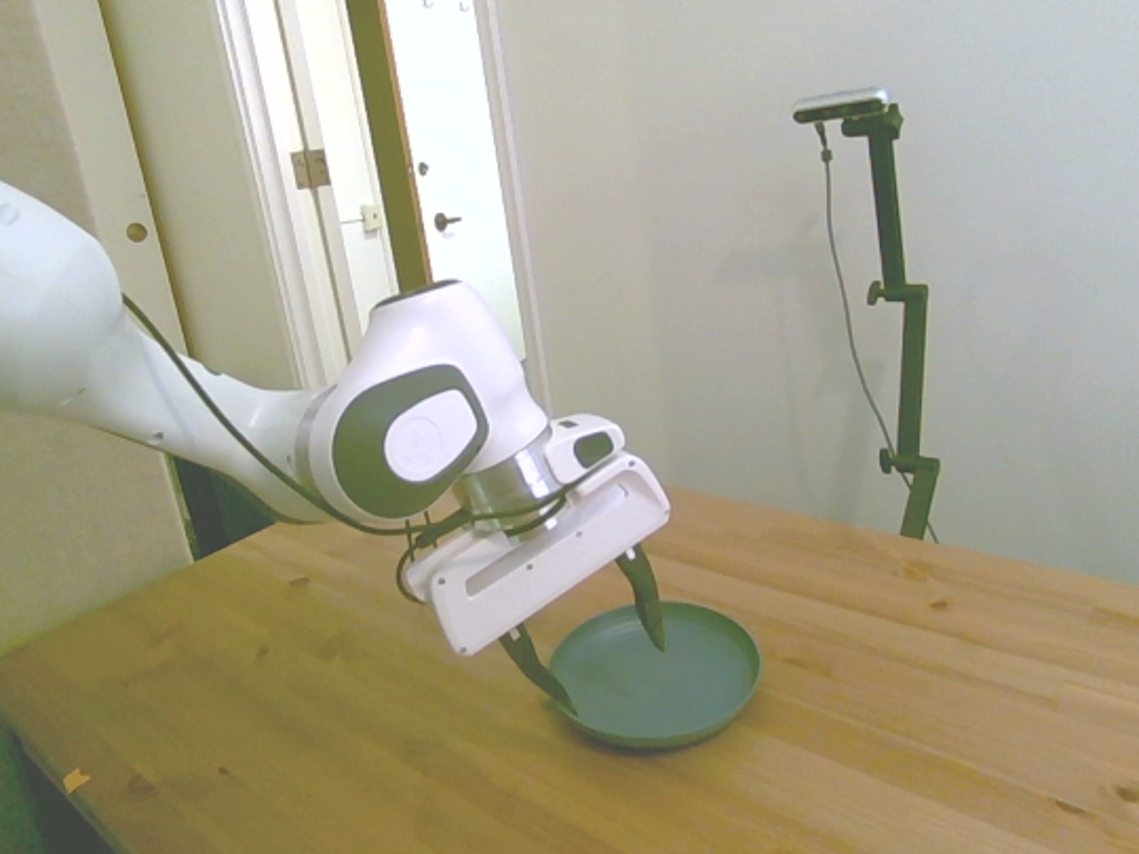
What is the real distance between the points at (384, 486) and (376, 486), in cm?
0.5
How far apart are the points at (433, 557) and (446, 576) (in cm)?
1.9
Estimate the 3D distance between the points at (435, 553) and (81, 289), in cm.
30.1
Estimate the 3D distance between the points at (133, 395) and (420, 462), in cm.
18.0
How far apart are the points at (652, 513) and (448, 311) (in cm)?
23.2
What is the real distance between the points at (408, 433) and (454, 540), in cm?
13.5
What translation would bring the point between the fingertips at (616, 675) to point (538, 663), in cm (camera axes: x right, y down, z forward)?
-6.1, -2.5, -3.8
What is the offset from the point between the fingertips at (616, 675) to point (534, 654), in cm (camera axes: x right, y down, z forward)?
-6.4, -3.2, -4.0
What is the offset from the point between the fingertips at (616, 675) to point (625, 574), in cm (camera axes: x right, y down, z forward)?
0.6, -8.6, -1.5
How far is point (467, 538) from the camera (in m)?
0.61
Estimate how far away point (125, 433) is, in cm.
51.6
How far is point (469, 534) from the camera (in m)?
0.61
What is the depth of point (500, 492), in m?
0.58
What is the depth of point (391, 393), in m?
0.51
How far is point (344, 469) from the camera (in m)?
0.49
